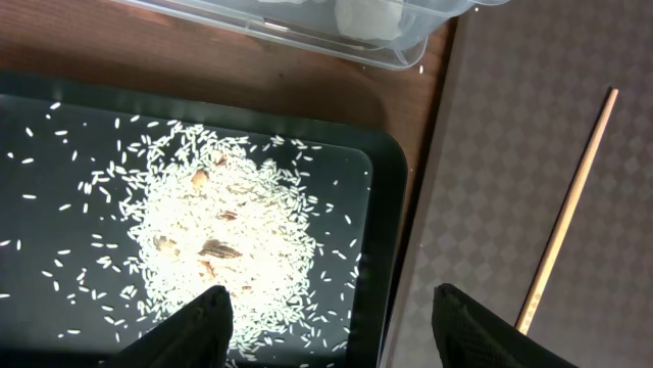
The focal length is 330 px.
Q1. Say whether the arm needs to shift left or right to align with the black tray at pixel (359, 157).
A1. right

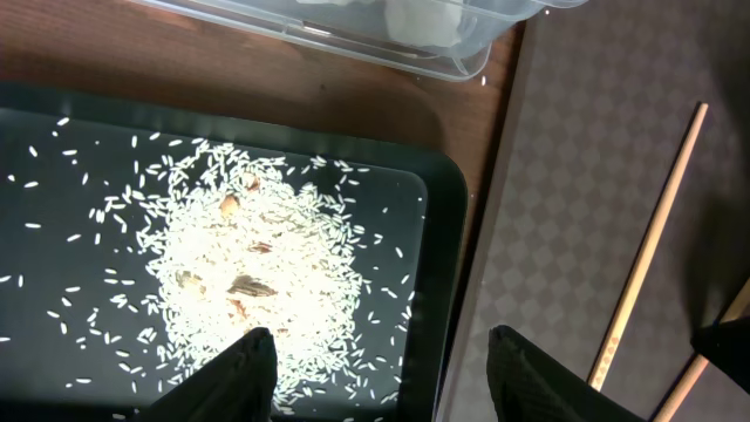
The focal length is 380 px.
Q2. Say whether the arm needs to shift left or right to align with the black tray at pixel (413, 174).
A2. right

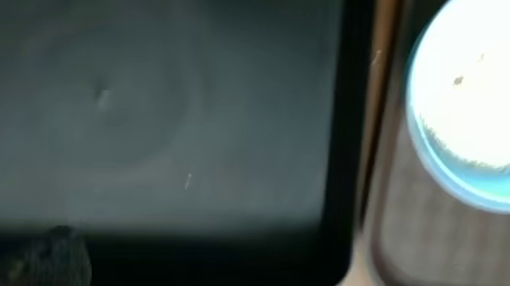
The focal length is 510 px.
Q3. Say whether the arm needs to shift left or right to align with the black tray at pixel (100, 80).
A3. left

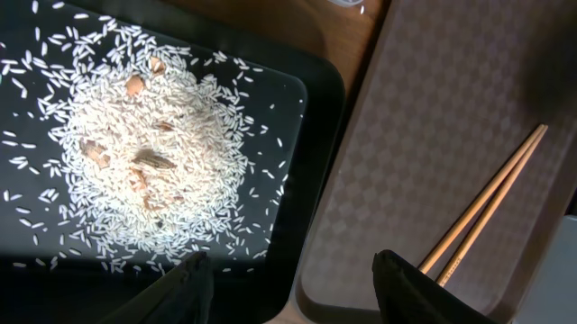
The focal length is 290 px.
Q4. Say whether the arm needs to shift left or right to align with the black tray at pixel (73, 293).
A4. left

